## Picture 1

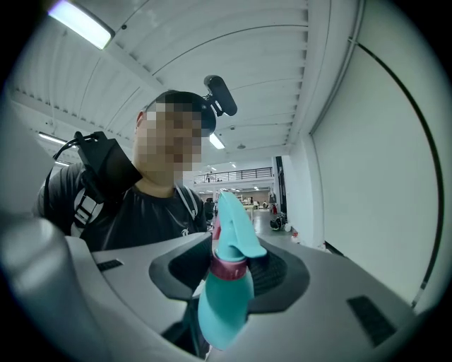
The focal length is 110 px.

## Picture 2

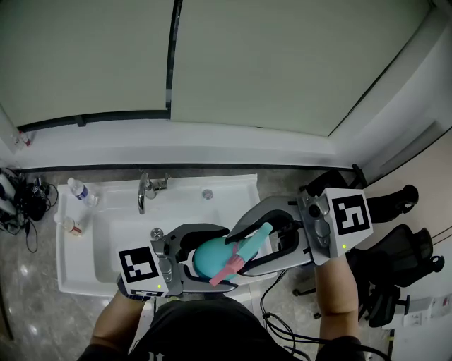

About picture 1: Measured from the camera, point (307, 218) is 1.83 metres away.
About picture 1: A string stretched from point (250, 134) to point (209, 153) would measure 1.69 metres.
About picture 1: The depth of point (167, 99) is 0.19 metres.
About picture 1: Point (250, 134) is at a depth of 2.48 metres.
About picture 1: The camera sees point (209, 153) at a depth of 3.66 metres.
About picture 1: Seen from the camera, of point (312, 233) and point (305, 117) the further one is point (312, 233).
